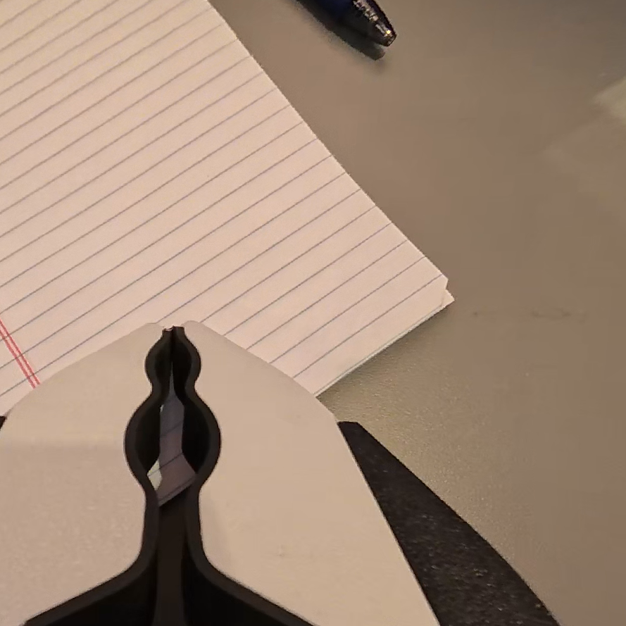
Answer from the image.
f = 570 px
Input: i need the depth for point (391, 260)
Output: about 6.4 in
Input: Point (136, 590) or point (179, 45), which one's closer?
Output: point (136, 590)
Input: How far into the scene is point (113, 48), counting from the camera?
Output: about 6.8 in
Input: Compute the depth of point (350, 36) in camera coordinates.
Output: about 7.4 in
